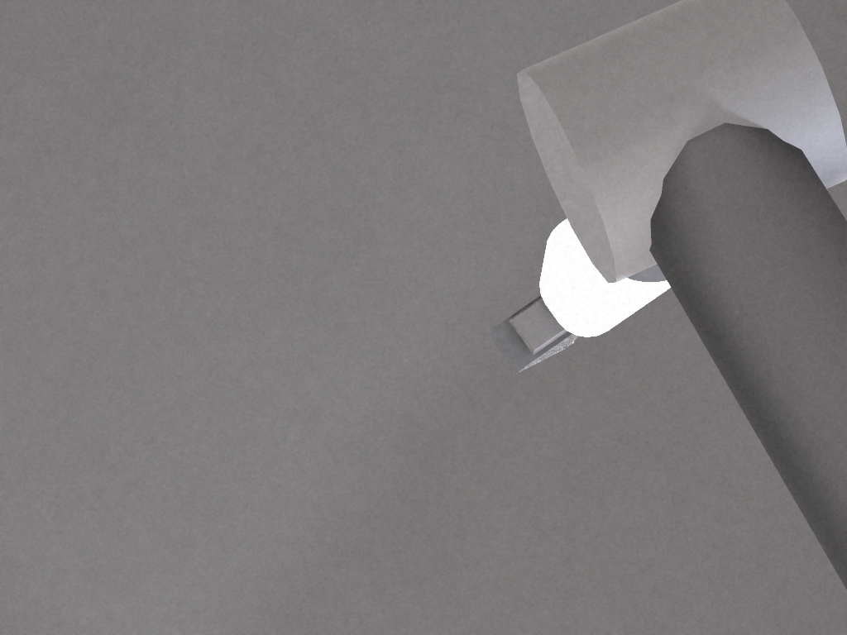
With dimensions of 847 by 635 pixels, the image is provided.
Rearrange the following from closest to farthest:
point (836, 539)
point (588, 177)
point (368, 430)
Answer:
point (836, 539) < point (588, 177) < point (368, 430)

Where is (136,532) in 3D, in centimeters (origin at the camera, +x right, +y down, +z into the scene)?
(-19.0, 14.2, 192.0)

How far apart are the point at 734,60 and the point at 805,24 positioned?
1.264m

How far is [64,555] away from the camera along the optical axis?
6.288 ft

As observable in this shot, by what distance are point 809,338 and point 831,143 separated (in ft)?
0.227

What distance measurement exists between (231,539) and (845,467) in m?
1.249

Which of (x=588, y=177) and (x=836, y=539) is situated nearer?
(x=836, y=539)

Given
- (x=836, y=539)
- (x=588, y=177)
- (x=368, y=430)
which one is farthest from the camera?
(x=368, y=430)

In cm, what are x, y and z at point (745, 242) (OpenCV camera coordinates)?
(8.1, -1.9, 72.8)

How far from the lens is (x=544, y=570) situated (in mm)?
1913

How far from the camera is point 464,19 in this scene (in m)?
1.995

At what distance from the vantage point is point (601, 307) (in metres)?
0.892

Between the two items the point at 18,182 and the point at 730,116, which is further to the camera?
the point at 18,182

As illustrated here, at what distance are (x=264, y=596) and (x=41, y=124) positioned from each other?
0.359m

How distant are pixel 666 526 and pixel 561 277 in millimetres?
1045

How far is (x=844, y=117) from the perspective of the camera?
6.490ft

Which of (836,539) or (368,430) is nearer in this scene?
(836,539)

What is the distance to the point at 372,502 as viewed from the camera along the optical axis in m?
1.923

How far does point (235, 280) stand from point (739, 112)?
1.227 m

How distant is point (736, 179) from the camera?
738 mm

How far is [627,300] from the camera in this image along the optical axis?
2.967 ft

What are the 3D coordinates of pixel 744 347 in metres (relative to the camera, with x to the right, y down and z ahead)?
(0.080, 0.008, 0.723)

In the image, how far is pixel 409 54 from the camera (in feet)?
6.527
